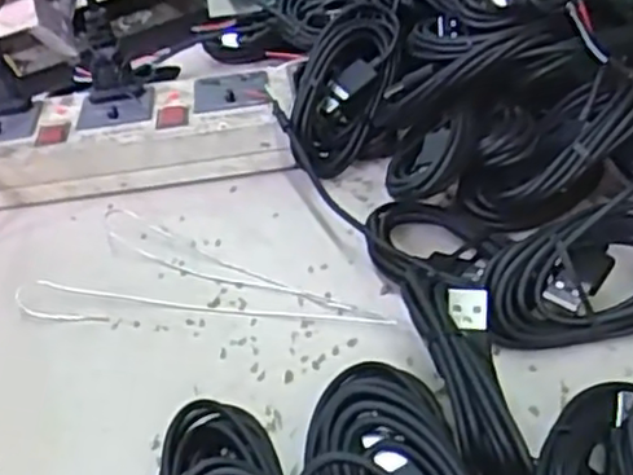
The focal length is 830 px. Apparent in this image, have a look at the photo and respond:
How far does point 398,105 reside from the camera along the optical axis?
0.36 metres

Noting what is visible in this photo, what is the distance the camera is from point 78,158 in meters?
0.37

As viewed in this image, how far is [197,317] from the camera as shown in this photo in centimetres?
31.4

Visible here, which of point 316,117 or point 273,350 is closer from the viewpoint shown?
point 273,350

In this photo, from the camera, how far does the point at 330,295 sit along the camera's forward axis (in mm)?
318

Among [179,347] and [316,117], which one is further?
[316,117]

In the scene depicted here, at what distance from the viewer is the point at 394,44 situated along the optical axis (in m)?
0.39

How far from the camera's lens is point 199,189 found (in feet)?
1.27

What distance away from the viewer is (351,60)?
0.38 m

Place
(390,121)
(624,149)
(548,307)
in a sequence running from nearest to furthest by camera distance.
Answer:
(548,307) < (624,149) < (390,121)

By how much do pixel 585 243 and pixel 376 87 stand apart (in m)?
0.13

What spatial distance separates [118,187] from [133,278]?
69 millimetres

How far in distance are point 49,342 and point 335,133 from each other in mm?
160

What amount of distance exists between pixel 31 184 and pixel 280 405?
0.583ft

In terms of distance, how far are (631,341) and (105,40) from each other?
26.2 cm

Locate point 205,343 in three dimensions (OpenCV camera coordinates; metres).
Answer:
(-0.041, 0.039, 0.305)

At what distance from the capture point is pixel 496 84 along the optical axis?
0.35 meters

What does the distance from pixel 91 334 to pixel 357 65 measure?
0.17 m

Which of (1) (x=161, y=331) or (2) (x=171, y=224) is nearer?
(1) (x=161, y=331)

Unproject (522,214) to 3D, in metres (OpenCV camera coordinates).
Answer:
(0.081, -0.009, 0.331)

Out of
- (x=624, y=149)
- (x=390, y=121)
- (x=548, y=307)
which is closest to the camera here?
(x=548, y=307)

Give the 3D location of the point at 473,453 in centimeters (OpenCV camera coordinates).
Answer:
(4.3, 6.0, 23.4)

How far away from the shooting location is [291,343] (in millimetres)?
299
